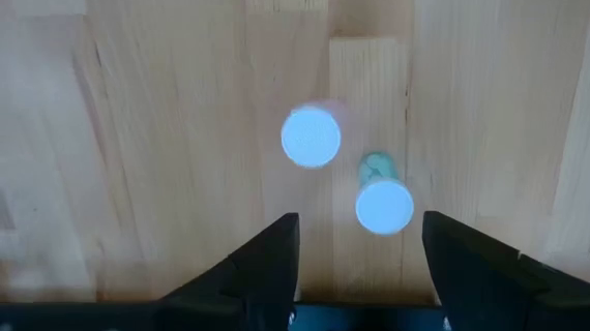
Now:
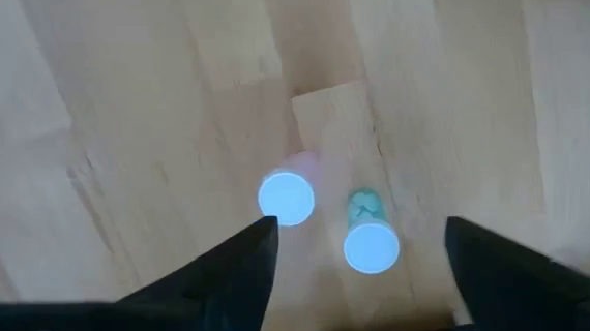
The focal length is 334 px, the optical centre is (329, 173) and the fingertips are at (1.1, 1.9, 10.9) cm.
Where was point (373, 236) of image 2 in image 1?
[390, 196]
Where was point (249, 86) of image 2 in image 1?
[289, 14]
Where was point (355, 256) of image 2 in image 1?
[365, 212]
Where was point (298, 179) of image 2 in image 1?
[329, 120]
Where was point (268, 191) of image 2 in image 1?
[295, 126]
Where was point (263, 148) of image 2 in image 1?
[288, 86]
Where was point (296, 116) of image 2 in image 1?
[330, 59]
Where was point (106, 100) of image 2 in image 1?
out of view
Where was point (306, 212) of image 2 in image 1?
[330, 156]
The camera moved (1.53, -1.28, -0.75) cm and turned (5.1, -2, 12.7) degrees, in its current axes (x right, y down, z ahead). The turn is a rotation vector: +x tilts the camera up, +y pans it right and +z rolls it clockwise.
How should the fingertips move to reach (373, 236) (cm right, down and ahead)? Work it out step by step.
Match in image 1: (390, 196)
Lens distortion: small
Without the rotation = (390, 196) rotated by (-5.1, 2, -12.7) degrees = (410, 211)
Shift in x = 410 - 373 = 37 px
Pixels from centre = 410 - 329 = 81 px
Depth = (focal length · move right - pixels from centre · move ahead) / shift = (334 · 1.53 - 81 · (-0.75)) / 37 = (511.02 - (-60.75)) / 37 = 571.77 / 37 = 15.5 cm
Right of the camera = (x - centre x) · depth / focal length = (373 - 329) · 15.5 / 334 = 2.0 cm
Down from the camera = (y - centre y) · depth / focal length = (236 - 173) · 15.5 / 334 = 2.9 cm
From the fingertips = (right, down, depth) - fingertips = (2.0, 2.9, 15.5) - (1.1, 1.9, 10.9) = (0.9, 1.0, 4.6) cm
Between the fingers? no
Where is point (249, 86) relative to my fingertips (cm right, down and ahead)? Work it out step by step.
Match in image 1: (289, 14)
Lens distortion: small
Without the rotation = (289, 14) rotated by (-5.1, 2, -12.7) degrees = (273, 60)
Shift in y = 60 - 86 = -26 px
Pixels from centre = 60 - 173 = -113 px
Depth = (focal length · move down - pixels from centre · move ahead) / shift = (334 · (-1.28) - (-113) · (-0.75)) / (-26) = (-427.52 - 84.75) / (-26) = -512.27 / (-26) = 19.7 cm
Right of the camera = (x - centre x) · depth / focal length = (249 - 329) · 19.7 / 334 = -4.7 cm
Down from the camera = (y - centre y) · depth / focal length = (86 - 173) · 19.7 / 334 = -5.1 cm
From the fingertips = (right, down, depth) - fingertips = (-4.7, -5.1, 19.7) - (1.1, 1.9, 10.9) = (-5.8, -7.0, 8.8) cm
Between the fingers? no
